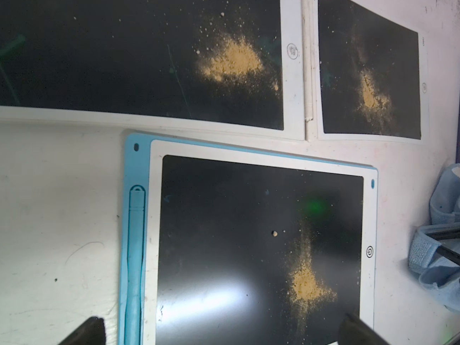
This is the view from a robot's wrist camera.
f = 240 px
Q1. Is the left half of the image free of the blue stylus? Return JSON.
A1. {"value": "no"}

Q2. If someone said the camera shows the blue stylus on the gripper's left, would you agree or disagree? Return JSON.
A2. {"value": "agree"}

